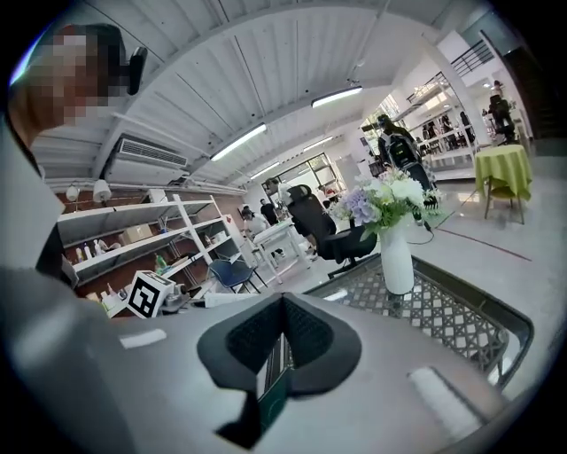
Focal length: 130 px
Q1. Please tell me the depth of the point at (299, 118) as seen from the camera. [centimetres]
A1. roughly 280.3 cm

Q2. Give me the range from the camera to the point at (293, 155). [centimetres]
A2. roughly 439.1 cm

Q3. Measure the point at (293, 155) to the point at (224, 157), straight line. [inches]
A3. roughly 95.2 in

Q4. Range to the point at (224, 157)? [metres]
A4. roughly 3.007 m

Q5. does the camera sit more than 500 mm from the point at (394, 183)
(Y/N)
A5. N

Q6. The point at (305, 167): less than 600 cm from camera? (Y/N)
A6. Y

